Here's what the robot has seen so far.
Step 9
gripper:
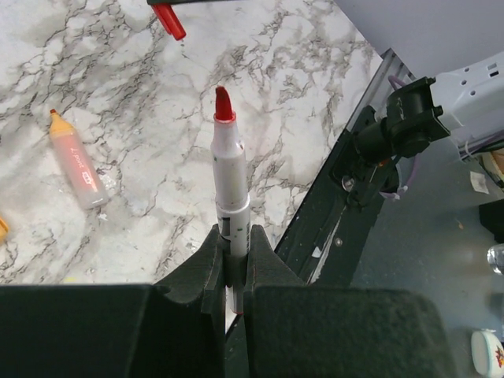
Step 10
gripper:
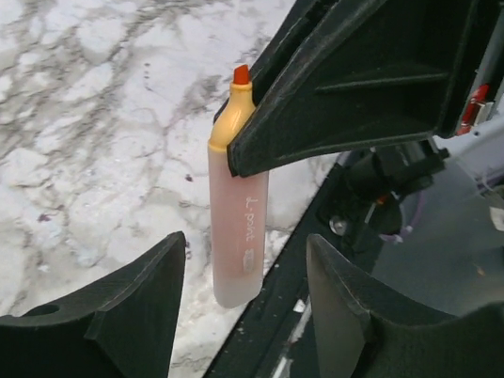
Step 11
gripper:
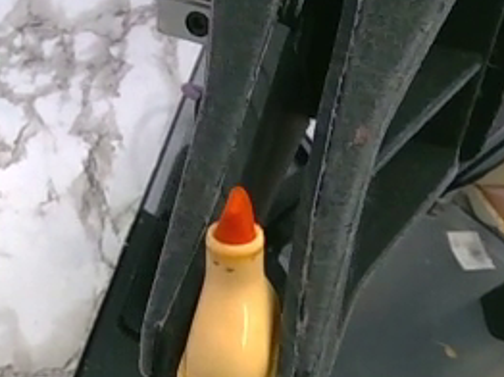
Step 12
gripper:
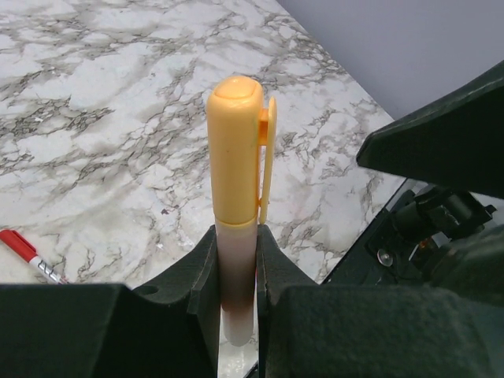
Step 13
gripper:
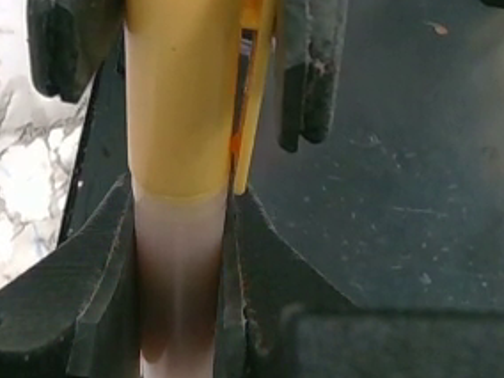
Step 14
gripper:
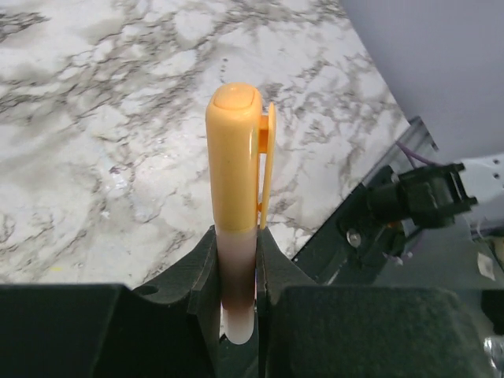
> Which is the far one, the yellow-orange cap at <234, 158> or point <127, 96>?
point <127, 96>
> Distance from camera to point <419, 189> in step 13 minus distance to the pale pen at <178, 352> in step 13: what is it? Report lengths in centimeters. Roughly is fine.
50 cm
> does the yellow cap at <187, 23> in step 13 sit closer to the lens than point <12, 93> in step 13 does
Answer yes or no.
yes
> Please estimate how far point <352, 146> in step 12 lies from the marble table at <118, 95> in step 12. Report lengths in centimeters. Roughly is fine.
44 cm
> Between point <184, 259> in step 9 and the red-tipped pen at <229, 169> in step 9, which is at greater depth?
point <184, 259> in step 9
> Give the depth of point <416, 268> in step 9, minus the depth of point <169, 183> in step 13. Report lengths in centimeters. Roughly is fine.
43 cm
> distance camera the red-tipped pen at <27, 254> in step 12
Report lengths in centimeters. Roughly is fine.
31 cm
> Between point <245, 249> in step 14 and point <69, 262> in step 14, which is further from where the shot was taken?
point <69, 262> in step 14
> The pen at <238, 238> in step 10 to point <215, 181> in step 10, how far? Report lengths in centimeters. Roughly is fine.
3 cm
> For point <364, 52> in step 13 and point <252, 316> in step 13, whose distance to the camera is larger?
point <364, 52> in step 13
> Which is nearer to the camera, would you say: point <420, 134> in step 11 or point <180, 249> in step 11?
point <180, 249> in step 11
